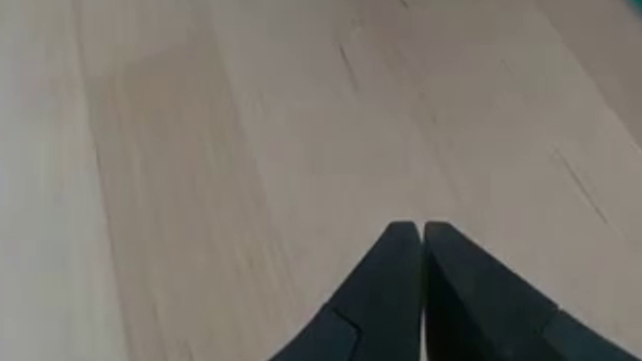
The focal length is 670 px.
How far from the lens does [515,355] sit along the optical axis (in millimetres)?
64

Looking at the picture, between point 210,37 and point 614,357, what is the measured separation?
184mm

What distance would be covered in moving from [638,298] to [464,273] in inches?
3.33

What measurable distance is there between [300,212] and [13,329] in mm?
87

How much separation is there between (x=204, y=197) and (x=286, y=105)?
0.120ft

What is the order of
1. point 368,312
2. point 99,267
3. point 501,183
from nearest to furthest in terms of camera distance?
point 368,312, point 501,183, point 99,267

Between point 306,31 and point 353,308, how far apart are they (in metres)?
0.15

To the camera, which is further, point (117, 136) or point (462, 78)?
point (117, 136)

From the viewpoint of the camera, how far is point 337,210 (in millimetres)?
181

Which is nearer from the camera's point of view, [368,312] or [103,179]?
[368,312]

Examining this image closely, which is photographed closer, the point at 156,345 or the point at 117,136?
the point at 156,345

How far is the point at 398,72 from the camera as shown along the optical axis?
19.5 cm

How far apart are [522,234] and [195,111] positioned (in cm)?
10.7

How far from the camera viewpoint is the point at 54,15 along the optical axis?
0.825 feet

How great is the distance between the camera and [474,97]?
0.604ft

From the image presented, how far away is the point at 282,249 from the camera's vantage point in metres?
0.18

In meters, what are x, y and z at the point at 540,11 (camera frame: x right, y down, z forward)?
(0.065, -0.050, 0.191)

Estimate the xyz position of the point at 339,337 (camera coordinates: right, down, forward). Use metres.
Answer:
(0.002, 0.016, 0.068)

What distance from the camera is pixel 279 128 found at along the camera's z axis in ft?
0.65

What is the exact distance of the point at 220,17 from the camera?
227 millimetres

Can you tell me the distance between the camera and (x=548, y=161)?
16.9cm

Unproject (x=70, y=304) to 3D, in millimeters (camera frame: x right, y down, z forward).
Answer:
(-69, 34, 191)

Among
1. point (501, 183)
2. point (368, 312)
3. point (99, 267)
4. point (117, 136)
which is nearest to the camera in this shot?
point (368, 312)
